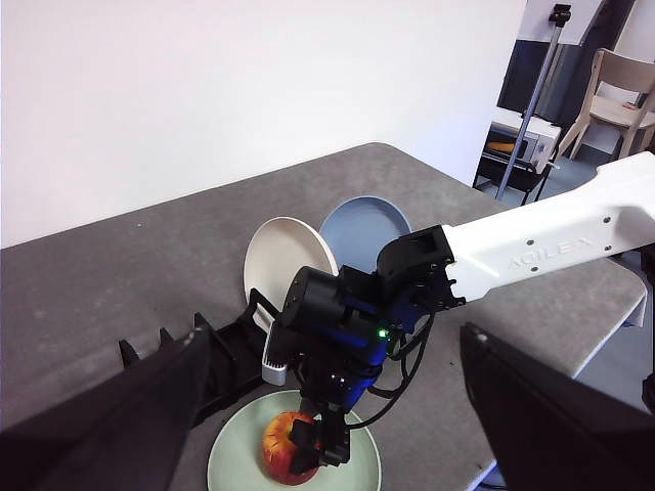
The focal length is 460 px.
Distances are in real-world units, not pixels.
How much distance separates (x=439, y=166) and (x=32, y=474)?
1672 millimetres

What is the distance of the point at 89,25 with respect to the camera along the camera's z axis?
0.73 m

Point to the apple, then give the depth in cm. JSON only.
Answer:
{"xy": [284, 446], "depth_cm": 51.0}

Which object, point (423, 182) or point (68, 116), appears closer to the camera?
point (68, 116)

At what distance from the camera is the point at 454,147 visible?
5.433 ft

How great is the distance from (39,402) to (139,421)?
62.6cm

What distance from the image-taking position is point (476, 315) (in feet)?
2.63

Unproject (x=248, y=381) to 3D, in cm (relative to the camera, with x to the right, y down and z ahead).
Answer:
(-11.7, 18.2, 62.7)

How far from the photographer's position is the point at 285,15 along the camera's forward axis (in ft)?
3.09

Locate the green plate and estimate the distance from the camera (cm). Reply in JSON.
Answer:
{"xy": [230, 465], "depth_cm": 55.1}

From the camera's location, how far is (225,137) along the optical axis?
1.01m

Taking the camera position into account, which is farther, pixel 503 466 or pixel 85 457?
pixel 503 466

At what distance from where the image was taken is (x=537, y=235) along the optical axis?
1.272 ft

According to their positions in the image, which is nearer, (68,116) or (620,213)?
(620,213)

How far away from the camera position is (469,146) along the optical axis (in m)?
1.72

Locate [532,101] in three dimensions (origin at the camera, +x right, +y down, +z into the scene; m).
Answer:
(0.717, -0.526, 1.698)

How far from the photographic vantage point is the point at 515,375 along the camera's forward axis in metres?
0.10

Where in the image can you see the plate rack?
(236, 358)

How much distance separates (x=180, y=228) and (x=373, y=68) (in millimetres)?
634

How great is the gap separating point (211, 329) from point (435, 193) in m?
0.69
